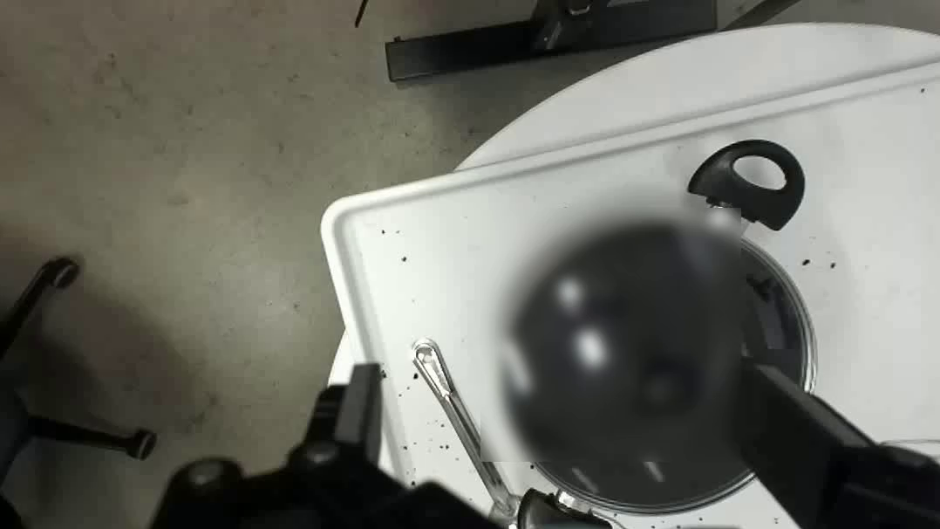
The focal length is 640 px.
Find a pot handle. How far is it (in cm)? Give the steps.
Location: (786, 196)
Edge pixels: (707, 158), (802, 199)
Apparent span = sqrt((802 - 707)**2 + (199 - 158)**2) = 103 px
True span ~ 7.8 cm
Distance from the camera = focal length * true span / apparent span = 640 * 7.8 / 103 = 48.5 cm
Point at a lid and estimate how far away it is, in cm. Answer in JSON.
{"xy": [643, 485], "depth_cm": 56.9}
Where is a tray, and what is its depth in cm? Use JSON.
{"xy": [449, 271], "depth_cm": 64.2}
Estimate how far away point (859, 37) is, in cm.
56.5
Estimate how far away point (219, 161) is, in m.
1.460
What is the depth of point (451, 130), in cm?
140.2
